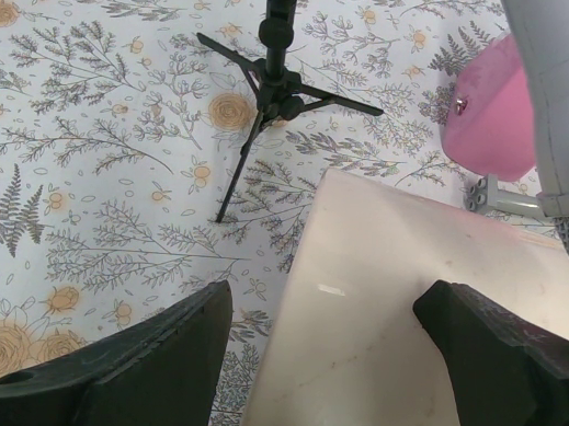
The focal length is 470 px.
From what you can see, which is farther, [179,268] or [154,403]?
[179,268]

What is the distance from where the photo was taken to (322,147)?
1.443 feet

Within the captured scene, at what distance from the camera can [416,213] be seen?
16.8cm

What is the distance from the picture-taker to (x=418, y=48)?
49.1cm

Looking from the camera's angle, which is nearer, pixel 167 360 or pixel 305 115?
pixel 167 360

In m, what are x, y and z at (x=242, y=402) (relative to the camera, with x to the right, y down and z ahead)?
(-0.031, 0.145, 0.360)

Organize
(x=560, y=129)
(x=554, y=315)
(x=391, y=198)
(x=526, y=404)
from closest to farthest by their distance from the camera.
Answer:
(x=526, y=404) → (x=560, y=129) → (x=554, y=315) → (x=391, y=198)

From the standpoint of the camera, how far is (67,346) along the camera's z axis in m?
0.364

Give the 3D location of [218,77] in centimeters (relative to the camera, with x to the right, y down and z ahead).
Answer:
(-6.0, -12.7, 45.6)

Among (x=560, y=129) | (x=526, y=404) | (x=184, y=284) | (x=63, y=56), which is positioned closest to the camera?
(x=526, y=404)

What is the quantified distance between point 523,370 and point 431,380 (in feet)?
0.193

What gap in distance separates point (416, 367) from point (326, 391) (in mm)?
29

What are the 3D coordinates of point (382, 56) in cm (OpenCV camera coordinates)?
(10.1, -16.1, 48.3)

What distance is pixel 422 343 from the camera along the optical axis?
0.140 metres

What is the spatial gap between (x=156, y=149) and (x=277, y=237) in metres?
0.130

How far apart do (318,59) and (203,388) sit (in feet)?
1.332

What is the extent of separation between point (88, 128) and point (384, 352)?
367 mm

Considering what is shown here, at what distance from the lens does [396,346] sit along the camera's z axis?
0.139 meters

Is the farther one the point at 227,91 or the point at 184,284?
the point at 227,91

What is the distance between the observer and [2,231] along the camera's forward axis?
1.280ft

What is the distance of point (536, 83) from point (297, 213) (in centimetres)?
31.1

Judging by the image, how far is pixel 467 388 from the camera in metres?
0.114

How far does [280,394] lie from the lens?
0.129m
